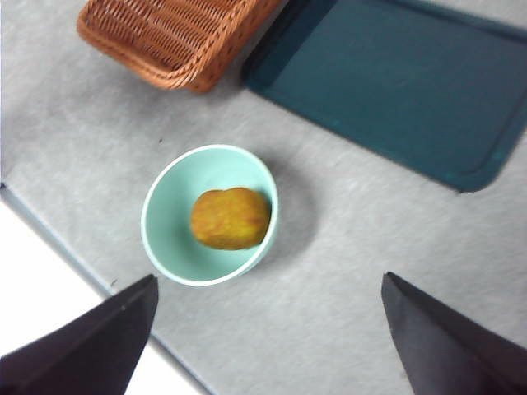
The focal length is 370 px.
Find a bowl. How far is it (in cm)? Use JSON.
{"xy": [207, 168], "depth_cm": 33.9}
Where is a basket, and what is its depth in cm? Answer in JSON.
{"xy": [178, 43], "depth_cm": 43.8}
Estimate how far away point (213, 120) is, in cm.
40.0
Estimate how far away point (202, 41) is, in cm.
42.9
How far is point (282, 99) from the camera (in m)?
0.378
